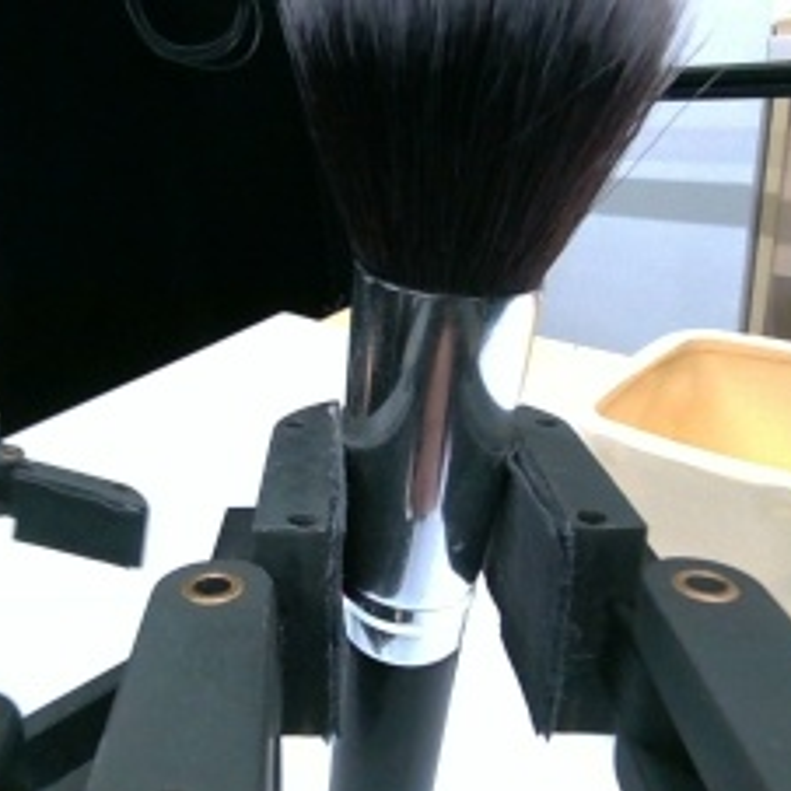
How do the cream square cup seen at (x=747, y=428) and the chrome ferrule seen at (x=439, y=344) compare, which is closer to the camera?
the chrome ferrule
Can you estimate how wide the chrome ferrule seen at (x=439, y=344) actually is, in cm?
~1.8 centimeters
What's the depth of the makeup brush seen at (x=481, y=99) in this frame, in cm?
~6.4 centimeters
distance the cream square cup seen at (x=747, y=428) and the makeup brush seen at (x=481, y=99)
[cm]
~24.3 centimeters
